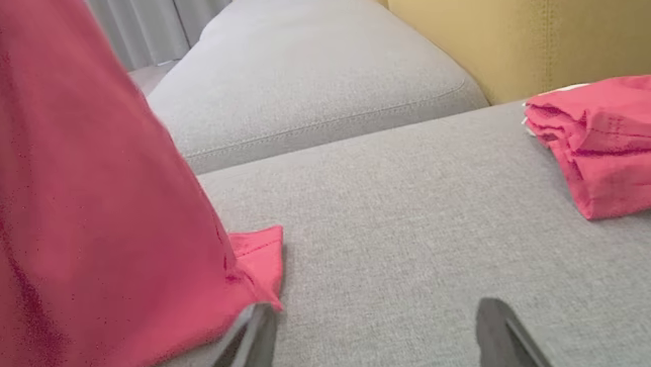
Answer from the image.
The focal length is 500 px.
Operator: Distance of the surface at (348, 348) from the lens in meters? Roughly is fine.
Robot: 0.21
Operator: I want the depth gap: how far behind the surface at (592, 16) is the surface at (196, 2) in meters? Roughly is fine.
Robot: 3.13
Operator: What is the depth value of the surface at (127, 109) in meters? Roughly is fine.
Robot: 0.22
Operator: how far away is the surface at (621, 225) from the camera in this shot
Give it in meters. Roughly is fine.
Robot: 0.24
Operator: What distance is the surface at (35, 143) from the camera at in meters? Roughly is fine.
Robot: 0.20
